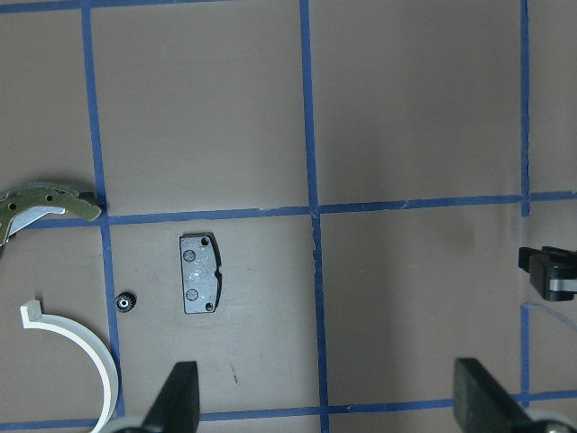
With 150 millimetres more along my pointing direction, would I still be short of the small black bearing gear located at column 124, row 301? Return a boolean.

True

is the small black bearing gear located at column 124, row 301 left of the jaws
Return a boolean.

True

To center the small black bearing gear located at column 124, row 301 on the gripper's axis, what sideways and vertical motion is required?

205 millimetres left, 74 millimetres down

